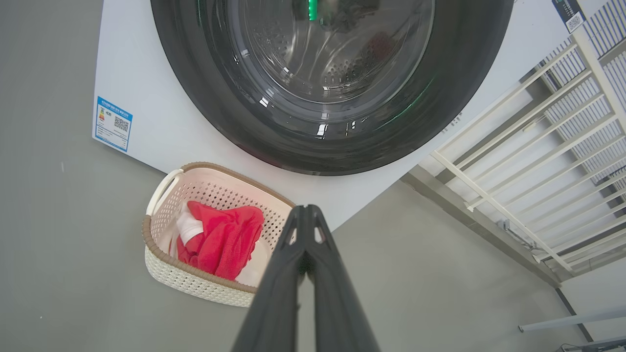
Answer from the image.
Prompt: distance from camera to point column 330, row 67?
A. 32.3 in B. 16.4 in C. 8.3 in
Response: B. 16.4 in

Prompt: Depth estimate for point column 248, row 129, please.
A. 28.0 in B. 16.7 in
Response: B. 16.7 in

Prompt: Kindly provide the distance between point column 520, row 108 and point column 330, row 67.
A. 122.4 in B. 474.8 in C. 62.1 in D. 241.0 in
Response: C. 62.1 in

Prompt: Camera-to-point column 480, row 226 range?
A. 36.7 in B. 70.6 in
Response: B. 70.6 in

Prompt: Report the depth value at point column 520, row 108.
A. 54.4 in B. 24.9 in
Response: A. 54.4 in

Prompt: Depth comparison between point column 221, row 324 and point column 366, row 255: which is farther?
A. point column 221, row 324 B. point column 366, row 255
Response: B. point column 366, row 255

Prompt: Range to point column 100, row 229?
A. 33.2 in B. 8.7 in C. 17.0 in
Response: C. 17.0 in

Prompt: I want to know how far point column 248, row 129 is from point column 366, row 255.
A. 25.3 in B. 14.8 in C. 43.2 in
Response: A. 25.3 in

